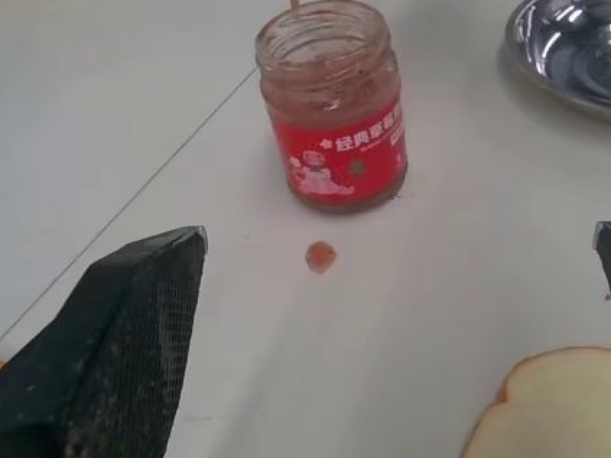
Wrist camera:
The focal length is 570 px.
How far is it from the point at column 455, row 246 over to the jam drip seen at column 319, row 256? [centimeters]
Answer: 5.8
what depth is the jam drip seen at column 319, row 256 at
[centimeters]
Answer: 24.9
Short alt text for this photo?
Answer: Open jam jar and bread on a white table
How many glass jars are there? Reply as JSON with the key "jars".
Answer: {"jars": 1}
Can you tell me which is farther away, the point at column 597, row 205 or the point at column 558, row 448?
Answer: point at column 597, row 205
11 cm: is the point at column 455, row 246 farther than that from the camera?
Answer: yep
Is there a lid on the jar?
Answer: No, the jar is open.
